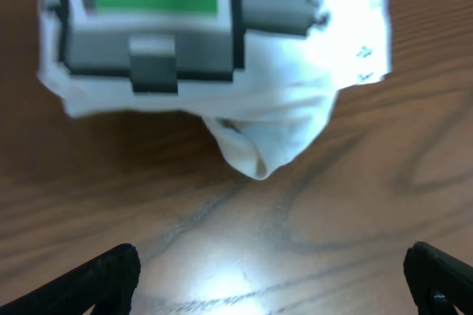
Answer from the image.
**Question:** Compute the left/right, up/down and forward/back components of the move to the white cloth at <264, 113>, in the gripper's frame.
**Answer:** 0.2in to the left, 1.0in up, 3.2in forward.

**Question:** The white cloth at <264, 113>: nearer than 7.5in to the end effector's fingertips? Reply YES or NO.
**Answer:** YES.

